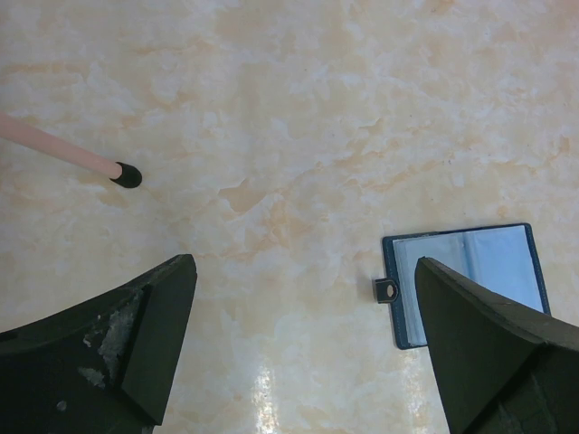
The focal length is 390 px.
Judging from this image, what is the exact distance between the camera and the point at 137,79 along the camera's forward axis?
370 mm

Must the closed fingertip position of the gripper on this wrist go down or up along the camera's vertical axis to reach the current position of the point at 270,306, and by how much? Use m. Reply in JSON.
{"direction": "down", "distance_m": 0.060}

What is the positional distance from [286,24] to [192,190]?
196 mm

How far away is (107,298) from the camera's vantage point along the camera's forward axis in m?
0.101

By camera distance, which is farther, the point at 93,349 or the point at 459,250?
the point at 459,250

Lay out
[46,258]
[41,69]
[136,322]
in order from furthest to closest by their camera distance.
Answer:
[41,69] → [46,258] → [136,322]

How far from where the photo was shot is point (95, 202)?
1.136ft

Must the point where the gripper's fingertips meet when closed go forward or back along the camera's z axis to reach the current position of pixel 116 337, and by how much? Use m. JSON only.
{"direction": "back", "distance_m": 0.059}

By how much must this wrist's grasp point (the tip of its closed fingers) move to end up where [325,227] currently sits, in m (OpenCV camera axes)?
(0.029, -0.010, 0.216)

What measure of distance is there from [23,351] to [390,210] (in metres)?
0.344

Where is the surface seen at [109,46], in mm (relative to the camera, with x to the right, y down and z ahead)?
(-170, -161, 373)

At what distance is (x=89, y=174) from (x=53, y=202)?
37 millimetres

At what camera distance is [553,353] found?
0.065 m

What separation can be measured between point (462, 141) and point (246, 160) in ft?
0.730

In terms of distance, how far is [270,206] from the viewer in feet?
1.191

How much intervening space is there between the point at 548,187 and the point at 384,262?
0.657ft

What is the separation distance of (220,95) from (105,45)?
0.117 m

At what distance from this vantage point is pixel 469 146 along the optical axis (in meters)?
0.397

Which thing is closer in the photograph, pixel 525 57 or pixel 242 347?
pixel 242 347

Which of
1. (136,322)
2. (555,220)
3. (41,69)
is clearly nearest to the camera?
(136,322)

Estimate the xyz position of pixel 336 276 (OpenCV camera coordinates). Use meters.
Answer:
(0.043, 0.054, 0.359)

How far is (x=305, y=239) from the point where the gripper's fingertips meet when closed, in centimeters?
21.3

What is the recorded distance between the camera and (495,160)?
398mm

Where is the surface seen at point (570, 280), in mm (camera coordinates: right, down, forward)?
(286, 65, 384)

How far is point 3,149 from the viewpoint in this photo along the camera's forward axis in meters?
0.345

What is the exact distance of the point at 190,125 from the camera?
368 mm

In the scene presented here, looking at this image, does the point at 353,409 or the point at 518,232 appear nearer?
the point at 353,409
